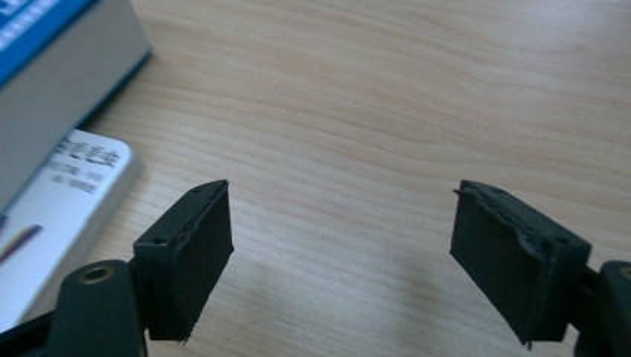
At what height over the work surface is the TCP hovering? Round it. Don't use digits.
one inch
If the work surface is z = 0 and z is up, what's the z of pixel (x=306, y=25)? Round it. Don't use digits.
zero inches
